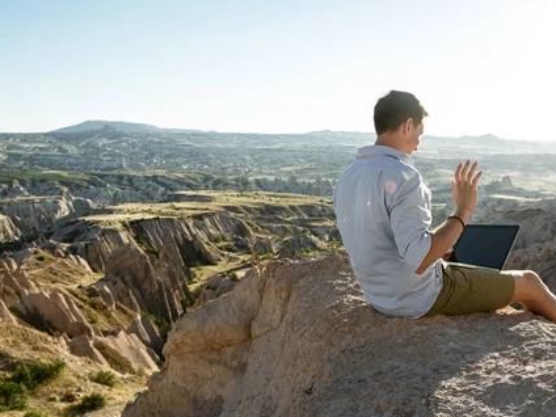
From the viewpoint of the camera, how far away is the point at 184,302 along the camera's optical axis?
42.8m

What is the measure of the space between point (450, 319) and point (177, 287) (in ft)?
132

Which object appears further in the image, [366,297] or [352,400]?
[366,297]

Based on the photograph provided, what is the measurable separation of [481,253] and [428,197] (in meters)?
1.67

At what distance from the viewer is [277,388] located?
535cm

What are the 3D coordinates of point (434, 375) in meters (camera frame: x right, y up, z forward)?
(1.03, -1.10, 3.98)

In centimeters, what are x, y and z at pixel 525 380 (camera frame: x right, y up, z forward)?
(149, -104, 364)

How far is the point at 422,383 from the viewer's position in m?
3.89

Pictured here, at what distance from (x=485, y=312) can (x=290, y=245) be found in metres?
56.6

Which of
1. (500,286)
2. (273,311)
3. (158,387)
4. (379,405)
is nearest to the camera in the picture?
(379,405)

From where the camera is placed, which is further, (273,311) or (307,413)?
(273,311)

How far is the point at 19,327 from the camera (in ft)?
66.5

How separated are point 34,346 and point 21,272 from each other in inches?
450

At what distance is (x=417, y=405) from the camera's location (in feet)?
12.0

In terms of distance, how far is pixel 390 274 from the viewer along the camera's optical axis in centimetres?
451

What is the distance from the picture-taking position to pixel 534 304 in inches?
199

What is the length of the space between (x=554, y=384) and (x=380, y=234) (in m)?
1.48

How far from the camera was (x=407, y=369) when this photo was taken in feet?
13.6

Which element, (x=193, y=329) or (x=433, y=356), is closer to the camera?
(x=433, y=356)

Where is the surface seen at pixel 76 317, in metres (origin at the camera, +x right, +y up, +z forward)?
(-8.98, -4.89, 27.31)

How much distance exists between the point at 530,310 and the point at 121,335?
73.5 ft

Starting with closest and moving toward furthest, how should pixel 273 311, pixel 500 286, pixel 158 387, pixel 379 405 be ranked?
1. pixel 379 405
2. pixel 500 286
3. pixel 273 311
4. pixel 158 387

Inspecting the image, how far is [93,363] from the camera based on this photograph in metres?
20.6
